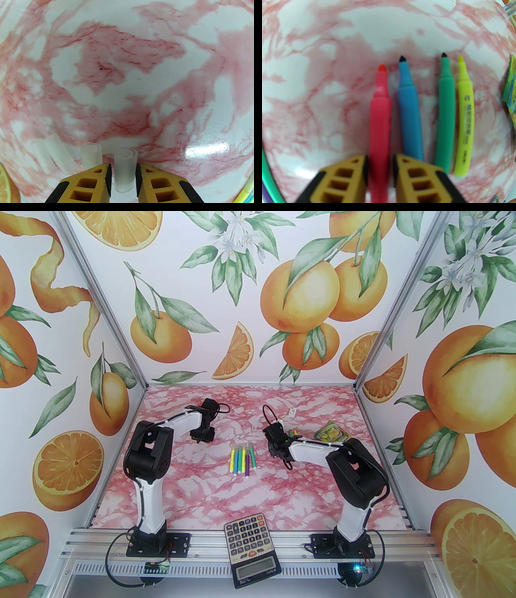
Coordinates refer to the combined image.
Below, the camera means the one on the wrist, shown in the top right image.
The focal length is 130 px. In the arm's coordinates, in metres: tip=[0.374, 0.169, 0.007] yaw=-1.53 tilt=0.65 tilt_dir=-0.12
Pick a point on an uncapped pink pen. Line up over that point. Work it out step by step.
Uncapped pink pen: at (380, 111)
Where the gripper would land: (383, 161)
Offset right in the image ≈ -0.003 m
Offset up in the image ≈ 0.037 m
Image right, in the arm's axes = (cos(yaw), sin(yaw)) = (cos(-1.53), sin(-1.53)) = (0.041, -0.999)
Image up, in the arm's axes = (-sin(yaw), cos(yaw)) = (0.999, 0.041)
Move = offset right * image right + offset up * image up = -0.003 * (0.041, -0.999) + 0.037 * (0.999, 0.041) = (0.037, 0.005) m
Target = tip + move = (0.374, 0.169) + (0.037, 0.005) = (0.411, 0.174) m
Length of the move = sqrt(0.037^2 + 0.005^2) = 0.037 m
Lined up to begin with (within 0.02 m)? 0.037 >= 0.02, so no
